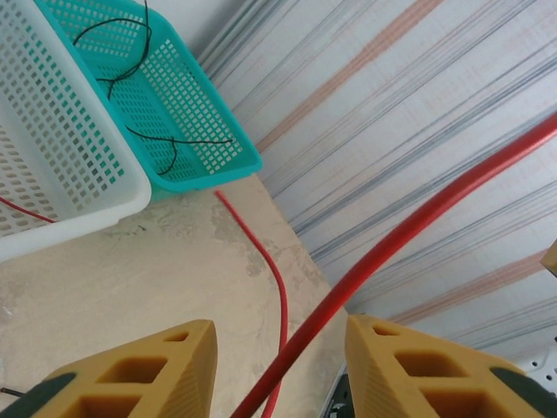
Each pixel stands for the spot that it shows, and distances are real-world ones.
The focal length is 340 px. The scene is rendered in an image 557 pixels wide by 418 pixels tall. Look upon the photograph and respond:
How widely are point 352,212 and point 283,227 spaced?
0.544 ft

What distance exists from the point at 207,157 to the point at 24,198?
12.22 inches

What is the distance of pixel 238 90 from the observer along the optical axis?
843 mm

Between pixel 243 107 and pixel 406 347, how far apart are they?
830mm

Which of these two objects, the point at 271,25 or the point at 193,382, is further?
the point at 271,25

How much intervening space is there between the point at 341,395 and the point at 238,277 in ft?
0.857

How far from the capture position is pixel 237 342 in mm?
480

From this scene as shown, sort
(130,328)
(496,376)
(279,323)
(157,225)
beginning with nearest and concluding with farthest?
(496,376) → (130,328) → (157,225) → (279,323)

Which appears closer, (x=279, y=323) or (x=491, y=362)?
(x=491, y=362)

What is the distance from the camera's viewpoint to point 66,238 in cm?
27.2

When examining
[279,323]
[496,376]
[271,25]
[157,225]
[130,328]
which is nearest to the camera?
[496,376]

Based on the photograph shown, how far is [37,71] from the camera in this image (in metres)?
0.383

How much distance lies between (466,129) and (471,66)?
0.376ft

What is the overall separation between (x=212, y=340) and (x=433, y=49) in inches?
28.70

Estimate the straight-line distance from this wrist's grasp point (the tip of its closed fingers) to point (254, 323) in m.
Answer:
0.457

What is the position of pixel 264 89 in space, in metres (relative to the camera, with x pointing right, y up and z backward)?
(-0.026, 0.281, -0.812)

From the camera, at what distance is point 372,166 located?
29.10 inches

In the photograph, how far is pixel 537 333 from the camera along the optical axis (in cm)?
66.6

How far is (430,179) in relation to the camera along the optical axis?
69.5cm

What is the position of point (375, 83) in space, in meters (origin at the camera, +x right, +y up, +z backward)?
(0.210, 0.258, -0.705)

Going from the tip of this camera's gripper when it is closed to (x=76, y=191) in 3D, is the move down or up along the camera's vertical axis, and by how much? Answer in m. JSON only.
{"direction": "up", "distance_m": 0.052}

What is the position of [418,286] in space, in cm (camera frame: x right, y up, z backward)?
(31.6, -17.5, -74.6)

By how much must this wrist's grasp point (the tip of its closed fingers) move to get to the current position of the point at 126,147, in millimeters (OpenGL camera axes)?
(-164, 99, -278)

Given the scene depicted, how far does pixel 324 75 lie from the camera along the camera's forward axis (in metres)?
0.746

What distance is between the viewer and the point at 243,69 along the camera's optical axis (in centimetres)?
82.6

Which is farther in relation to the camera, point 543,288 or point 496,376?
point 543,288

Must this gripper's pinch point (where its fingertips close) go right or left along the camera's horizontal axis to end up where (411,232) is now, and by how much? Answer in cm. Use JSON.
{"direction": "right", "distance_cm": 3.5}
